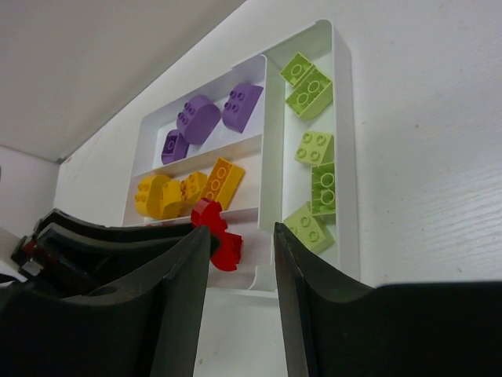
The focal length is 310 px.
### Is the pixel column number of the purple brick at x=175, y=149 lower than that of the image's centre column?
Yes.

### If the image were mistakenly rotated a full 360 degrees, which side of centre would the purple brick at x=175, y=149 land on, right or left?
Left.

